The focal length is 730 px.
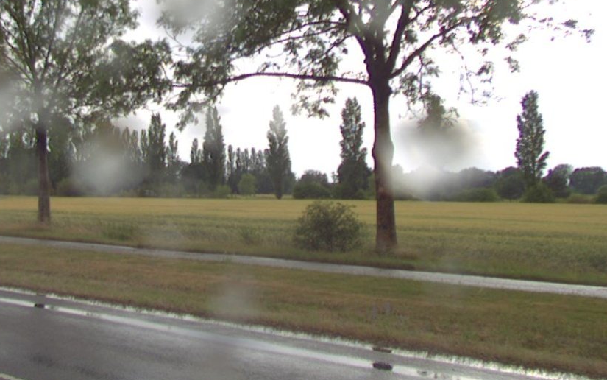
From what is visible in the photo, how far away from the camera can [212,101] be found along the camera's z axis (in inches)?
812

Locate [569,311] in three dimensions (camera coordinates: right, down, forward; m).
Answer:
(3.43, 1.55, 10.57)

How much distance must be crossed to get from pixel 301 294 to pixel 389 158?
7.51 meters

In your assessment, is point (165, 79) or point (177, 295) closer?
point (177, 295)

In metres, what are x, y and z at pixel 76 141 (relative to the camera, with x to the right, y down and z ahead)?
(-8.52, -1.80, 26.74)

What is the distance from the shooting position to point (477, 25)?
13.7 meters

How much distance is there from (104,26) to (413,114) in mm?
13887

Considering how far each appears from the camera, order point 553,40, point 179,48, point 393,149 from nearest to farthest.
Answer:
point 179,48, point 393,149, point 553,40

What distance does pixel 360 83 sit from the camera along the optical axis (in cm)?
1877

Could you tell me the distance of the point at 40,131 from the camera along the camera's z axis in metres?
25.9

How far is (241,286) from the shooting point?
1233cm

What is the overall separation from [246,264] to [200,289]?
4.67 metres

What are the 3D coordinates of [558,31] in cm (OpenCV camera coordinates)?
(671, -415, 2122)

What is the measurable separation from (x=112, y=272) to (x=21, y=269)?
7.86 ft

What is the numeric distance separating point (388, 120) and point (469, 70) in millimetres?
3306

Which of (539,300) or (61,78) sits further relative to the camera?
(61,78)

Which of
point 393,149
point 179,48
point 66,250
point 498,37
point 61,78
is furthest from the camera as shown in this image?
point 61,78

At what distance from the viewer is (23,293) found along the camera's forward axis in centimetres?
1078

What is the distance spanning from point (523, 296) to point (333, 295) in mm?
2778

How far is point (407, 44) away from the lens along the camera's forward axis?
2039 cm

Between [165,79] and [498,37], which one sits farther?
[165,79]

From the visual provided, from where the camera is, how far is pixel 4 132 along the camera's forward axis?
27.0m

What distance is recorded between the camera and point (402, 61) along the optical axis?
2115cm
